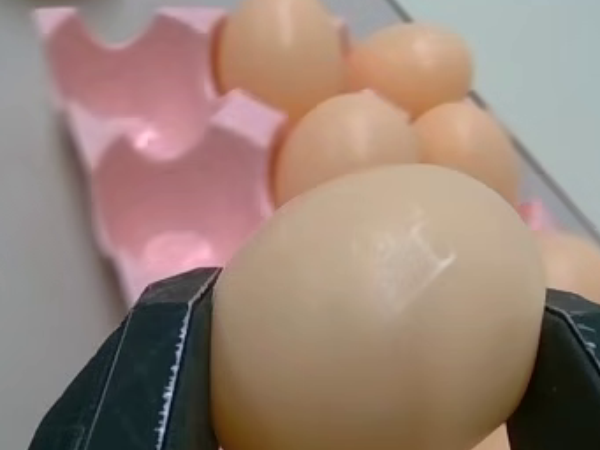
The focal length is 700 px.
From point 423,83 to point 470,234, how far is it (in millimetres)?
155

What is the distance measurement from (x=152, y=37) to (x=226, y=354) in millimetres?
154

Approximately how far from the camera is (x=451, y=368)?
7.6 cm

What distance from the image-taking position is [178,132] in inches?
8.11

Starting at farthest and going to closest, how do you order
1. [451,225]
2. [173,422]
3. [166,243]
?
[166,243] > [451,225] > [173,422]

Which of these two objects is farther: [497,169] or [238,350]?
[497,169]

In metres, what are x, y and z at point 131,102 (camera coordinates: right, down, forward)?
(-0.051, -0.037, 0.212)

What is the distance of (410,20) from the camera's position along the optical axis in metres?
0.322

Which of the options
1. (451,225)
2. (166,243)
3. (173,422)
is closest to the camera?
(173,422)

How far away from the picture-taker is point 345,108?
19.3cm

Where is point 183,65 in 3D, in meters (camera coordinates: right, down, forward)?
(-0.035, -0.048, 0.215)

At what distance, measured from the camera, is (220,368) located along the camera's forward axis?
0.269ft

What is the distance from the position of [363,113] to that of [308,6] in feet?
0.154

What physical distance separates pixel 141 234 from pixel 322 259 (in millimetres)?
110

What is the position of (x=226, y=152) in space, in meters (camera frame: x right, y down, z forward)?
(-0.020, -0.020, 0.192)

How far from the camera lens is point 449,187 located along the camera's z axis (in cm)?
9.0

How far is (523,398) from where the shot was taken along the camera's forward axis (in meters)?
0.086

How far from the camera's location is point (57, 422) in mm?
65

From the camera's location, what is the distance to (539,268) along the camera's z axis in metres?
0.088

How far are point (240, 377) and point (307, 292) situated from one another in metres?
0.013

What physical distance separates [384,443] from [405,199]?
0.030m

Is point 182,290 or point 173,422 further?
point 182,290

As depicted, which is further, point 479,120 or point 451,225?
point 479,120
